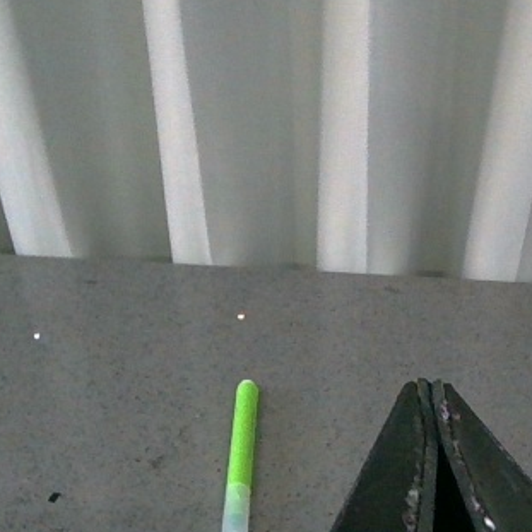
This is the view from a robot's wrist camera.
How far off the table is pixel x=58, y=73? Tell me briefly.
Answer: It's 18.1 cm up.
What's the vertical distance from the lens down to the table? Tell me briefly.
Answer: The camera is at 34.6 cm.
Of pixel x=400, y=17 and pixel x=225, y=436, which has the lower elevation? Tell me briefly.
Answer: Pixel x=225, y=436 is lower.
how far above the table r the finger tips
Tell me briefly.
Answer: The tips are 27.7 cm up.
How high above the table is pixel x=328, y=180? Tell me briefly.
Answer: Its height is 9.7 cm.
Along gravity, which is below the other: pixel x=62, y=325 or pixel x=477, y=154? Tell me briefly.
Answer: Pixel x=62, y=325 is lower.
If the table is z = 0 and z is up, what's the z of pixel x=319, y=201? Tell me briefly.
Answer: Its height is 7.2 cm.
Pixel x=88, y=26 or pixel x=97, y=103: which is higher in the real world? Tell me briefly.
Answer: Pixel x=88, y=26 is higher.
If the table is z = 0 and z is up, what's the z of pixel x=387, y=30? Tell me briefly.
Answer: Its height is 23.6 cm.
